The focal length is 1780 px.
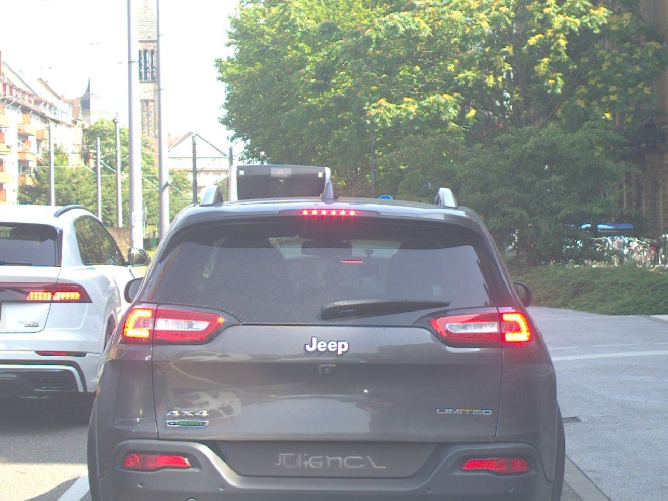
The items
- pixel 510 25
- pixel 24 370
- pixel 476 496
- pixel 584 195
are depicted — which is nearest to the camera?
pixel 476 496

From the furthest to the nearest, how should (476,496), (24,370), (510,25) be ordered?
(510,25), (24,370), (476,496)

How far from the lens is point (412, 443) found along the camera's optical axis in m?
6.33

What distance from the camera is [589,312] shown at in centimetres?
2819

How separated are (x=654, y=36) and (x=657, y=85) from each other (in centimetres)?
1372

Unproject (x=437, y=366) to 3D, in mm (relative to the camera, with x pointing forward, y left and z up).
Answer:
(6277, -364, -407)

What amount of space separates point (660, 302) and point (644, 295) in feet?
1.22

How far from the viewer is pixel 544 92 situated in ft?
218

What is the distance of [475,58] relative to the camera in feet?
204

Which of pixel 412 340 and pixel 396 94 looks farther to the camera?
pixel 396 94

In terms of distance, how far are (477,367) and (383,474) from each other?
505mm

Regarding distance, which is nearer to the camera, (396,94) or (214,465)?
(214,465)

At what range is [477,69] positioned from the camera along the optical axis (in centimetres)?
6492

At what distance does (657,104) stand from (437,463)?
6948 cm

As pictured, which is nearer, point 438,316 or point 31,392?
point 438,316

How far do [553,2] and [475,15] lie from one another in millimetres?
2761

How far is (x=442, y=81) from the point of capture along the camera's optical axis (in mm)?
64719

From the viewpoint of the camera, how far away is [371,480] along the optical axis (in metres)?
6.36

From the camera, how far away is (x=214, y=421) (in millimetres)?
6320

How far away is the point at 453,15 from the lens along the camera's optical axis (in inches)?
2460

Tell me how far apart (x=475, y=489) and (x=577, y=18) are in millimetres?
56622

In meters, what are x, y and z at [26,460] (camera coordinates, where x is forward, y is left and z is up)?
(11.52, 1.99, -1.35)

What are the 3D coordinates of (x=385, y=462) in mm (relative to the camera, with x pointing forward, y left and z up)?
(6359, -186, -752)
